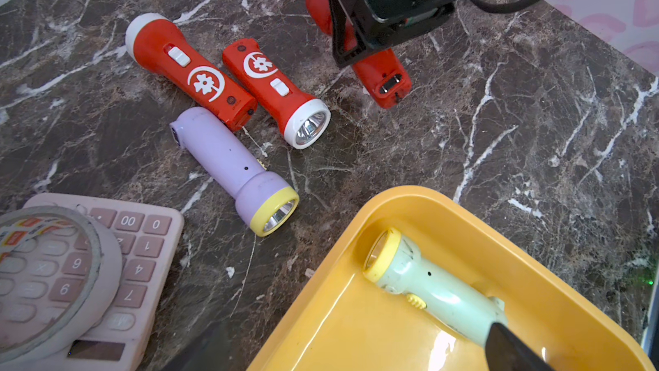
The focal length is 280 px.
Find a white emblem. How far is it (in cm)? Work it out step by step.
Location: (204, 85)
Edges: (192, 69), (222, 92)
Size in the image = sqrt((222 - 192)**2 + (92 - 69)**2) = 38 px
Real size ~ 3.2 cm
Distance from the camera = focal length * real size / size in the image = 280 * 3.2 / 38 = 23.6 cm
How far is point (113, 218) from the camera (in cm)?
22.1
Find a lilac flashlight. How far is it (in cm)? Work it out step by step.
Location: (267, 200)
Edges: (183, 112), (284, 222)
Size in the image = sqrt((284 - 183)**2 + (222 - 112)**2) = 149 px
Real size ~ 12.1 cm
Distance from the camera = focal length * real size / size in the image = 280 * 12.1 / 149 = 22.7 cm
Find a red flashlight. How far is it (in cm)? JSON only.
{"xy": [157, 47], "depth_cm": 24.3}
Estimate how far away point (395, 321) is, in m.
0.238
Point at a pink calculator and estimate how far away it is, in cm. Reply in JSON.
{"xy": [51, 286], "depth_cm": 19.7}
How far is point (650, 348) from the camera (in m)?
0.267
